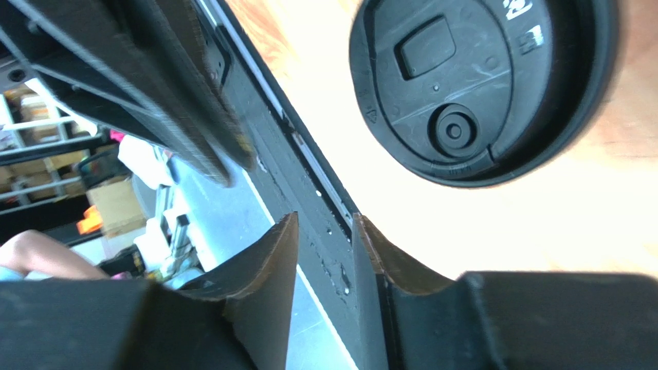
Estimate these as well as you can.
Are my fingertips within 10 centimetres of the lid at 479,85?
yes
